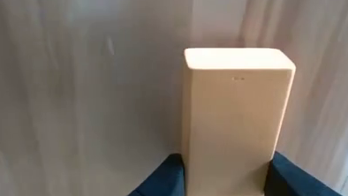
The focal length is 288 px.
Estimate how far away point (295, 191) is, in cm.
7.4
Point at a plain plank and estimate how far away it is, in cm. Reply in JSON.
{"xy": [237, 124], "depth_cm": 8.6}
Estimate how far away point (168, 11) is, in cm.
8.8
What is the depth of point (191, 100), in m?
0.081
